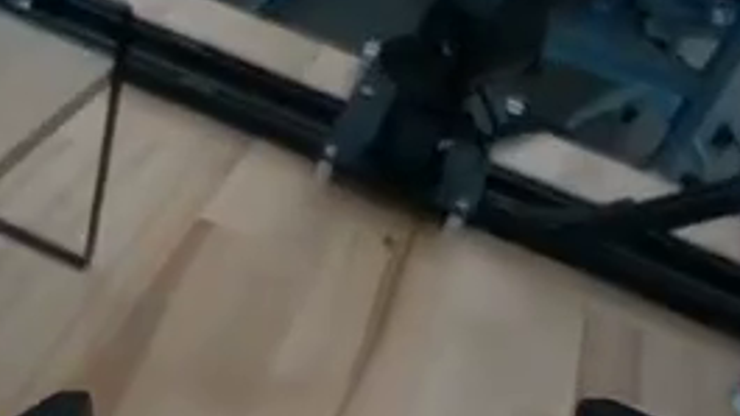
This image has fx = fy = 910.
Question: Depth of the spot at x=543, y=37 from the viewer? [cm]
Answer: 66.7

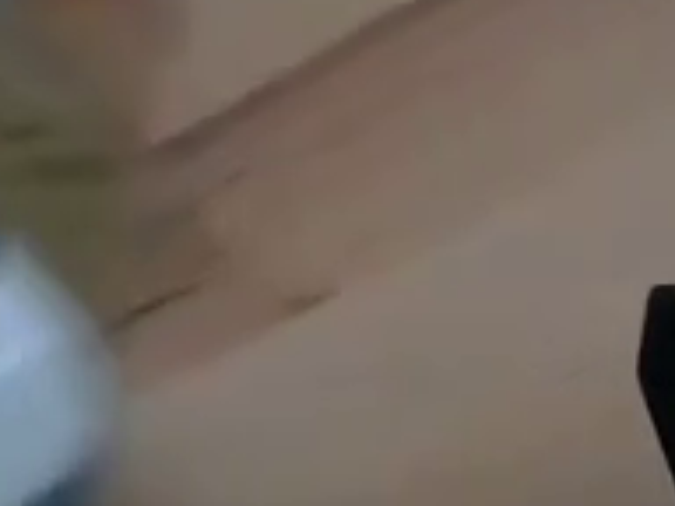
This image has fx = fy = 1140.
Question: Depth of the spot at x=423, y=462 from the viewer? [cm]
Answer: 25.6

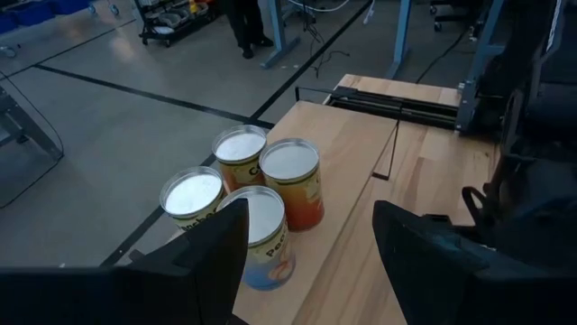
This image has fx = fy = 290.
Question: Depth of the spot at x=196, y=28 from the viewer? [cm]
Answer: 393.0

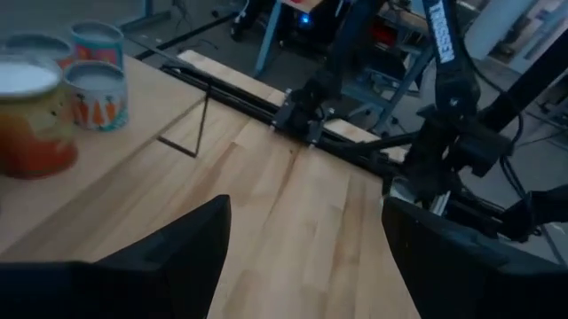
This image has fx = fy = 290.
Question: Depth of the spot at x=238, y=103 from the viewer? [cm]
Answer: 73.9

